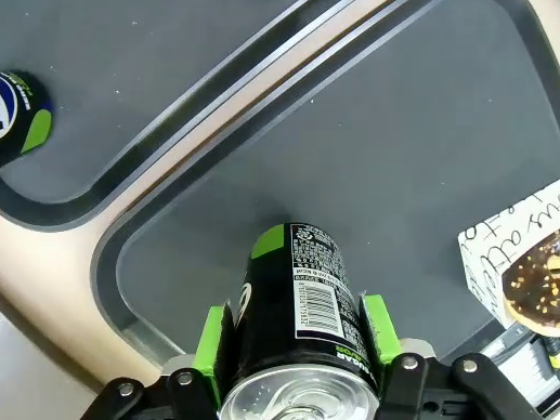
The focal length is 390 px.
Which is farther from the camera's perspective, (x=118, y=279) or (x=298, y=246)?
(x=118, y=279)

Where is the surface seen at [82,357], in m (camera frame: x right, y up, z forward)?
(-0.149, -0.111, 0.256)

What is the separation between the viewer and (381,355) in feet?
0.350

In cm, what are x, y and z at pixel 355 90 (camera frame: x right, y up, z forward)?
(4.2, 6.7, 20.9)

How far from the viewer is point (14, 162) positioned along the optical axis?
0.647 feet

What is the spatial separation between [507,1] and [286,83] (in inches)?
6.14

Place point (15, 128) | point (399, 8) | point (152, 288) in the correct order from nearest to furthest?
point (15, 128) → point (399, 8) → point (152, 288)

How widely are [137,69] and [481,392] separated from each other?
20.6 cm

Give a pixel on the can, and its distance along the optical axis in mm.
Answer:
(299, 297), 132 mm

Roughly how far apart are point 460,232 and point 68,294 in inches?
10.75

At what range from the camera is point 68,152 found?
201mm

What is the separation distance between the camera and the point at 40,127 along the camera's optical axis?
18.0 cm

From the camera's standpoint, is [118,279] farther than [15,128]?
Yes

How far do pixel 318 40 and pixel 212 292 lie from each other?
0.165 metres

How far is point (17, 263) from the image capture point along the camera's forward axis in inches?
8.78

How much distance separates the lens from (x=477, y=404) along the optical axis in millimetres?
82

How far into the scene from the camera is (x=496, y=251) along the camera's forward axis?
0.714 ft

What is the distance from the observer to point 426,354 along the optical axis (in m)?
0.107
